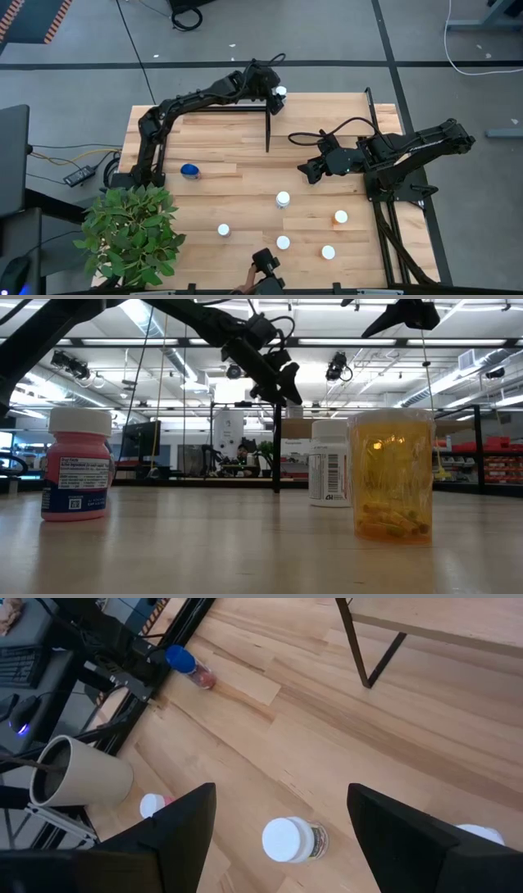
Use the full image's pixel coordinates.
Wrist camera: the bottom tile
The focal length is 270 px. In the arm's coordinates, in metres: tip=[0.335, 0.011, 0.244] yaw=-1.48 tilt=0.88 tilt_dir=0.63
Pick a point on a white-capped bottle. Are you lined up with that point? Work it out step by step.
White-capped bottle: pixel (294, 840)
Going straight down, the gripper lands at: (382, 830)
Gap right in the picture: about -0.070 m
Gap up in the picture: about -0.013 m
Picture right, in the arm's axes = (cos(yaw), sin(yaw)) = (cos(-1.48), sin(-1.48)) = (0.091, -0.996)
Picture up, in the arm's axes = (-sin(yaw), cos(yaw)) = (0.996, 0.091)
Move = gap right * picture right + gap up * picture up = -0.070 * (0.091, -0.996) + (-0.013) * (0.996, 0.091) = (-0.019, 0.069) m
New position = tip + move = (0.335, 0.011) + (-0.019, 0.069) = (0.316, 0.080) m
Distance to move = sqrt((-0.019)^2 + 0.069^2) = 0.072 m
Lined up (within 0.02 m)? 0.072 >= 0.02, so no
